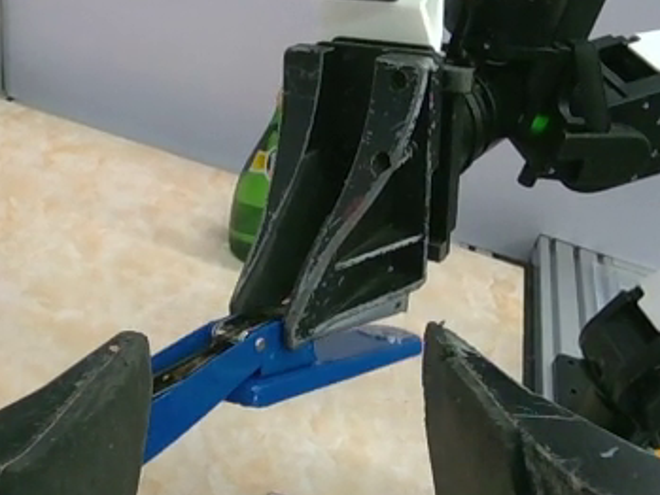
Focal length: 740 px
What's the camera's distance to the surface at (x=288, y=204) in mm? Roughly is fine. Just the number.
308
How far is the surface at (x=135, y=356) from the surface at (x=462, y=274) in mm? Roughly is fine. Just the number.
717
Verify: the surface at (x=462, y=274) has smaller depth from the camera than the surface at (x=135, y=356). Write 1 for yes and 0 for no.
0
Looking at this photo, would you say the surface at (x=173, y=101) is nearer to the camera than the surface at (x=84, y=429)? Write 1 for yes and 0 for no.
0
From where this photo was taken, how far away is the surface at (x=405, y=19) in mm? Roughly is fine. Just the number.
307
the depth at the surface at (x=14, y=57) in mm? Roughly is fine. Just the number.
931
